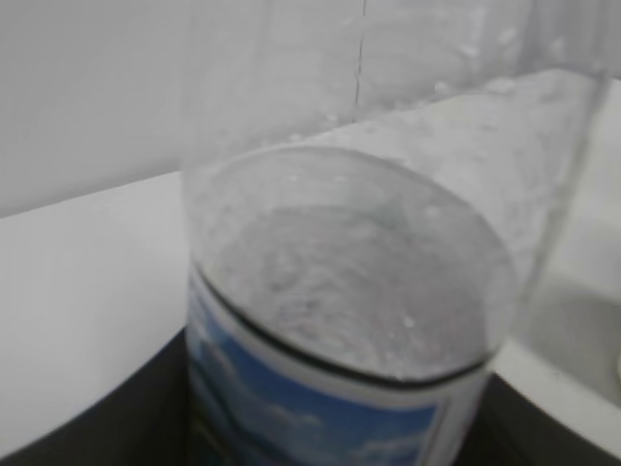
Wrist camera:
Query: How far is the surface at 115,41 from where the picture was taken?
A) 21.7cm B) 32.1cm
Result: B
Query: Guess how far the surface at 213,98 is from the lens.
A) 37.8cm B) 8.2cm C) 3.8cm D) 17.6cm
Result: A
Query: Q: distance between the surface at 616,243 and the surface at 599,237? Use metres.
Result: 0.010m
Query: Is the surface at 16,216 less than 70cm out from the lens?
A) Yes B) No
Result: A
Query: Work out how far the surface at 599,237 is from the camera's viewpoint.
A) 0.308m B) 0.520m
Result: A
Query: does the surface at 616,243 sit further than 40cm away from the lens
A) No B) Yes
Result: A
